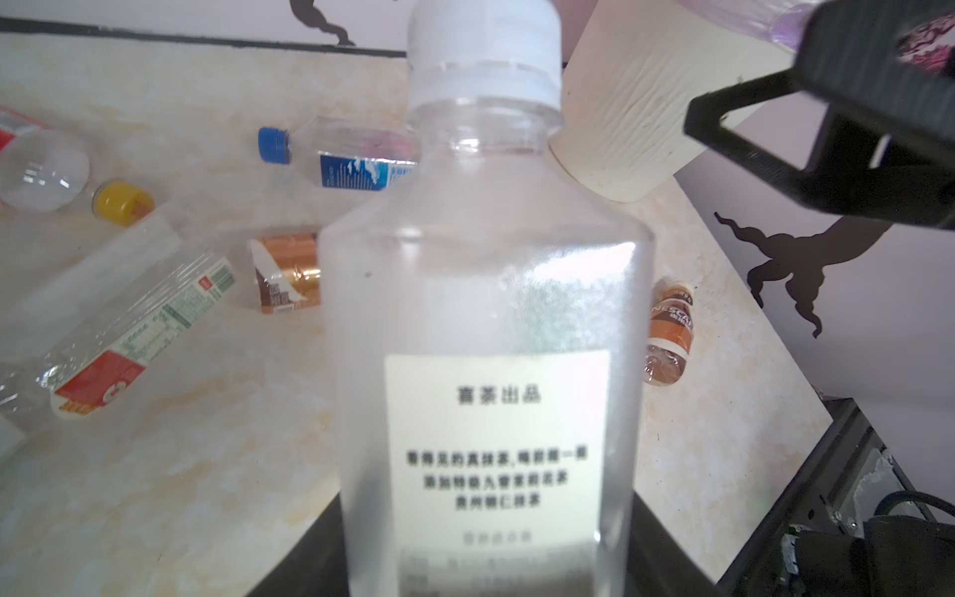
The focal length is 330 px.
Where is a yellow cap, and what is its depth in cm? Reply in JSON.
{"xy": [124, 204], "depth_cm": 24.4}
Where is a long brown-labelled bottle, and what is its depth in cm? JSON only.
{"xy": [671, 320], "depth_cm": 38.9}
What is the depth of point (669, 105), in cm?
38.5
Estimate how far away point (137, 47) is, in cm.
33.7
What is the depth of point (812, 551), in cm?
34.5
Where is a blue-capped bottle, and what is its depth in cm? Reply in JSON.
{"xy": [346, 156], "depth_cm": 31.9}
